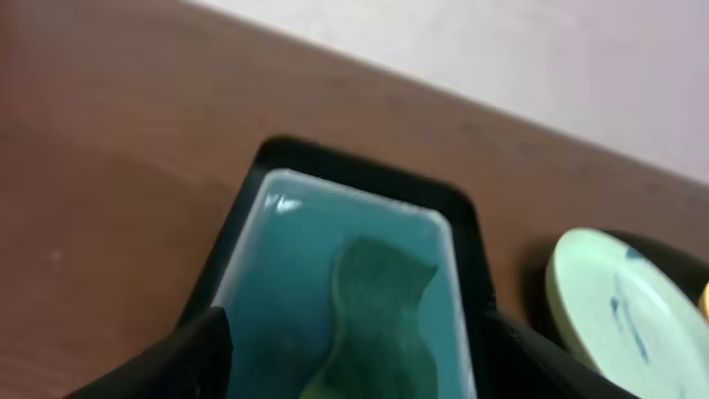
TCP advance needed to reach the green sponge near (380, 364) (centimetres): 6.8
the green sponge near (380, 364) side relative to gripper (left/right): right
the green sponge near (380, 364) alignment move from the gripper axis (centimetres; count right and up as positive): [1.4, -9.7]
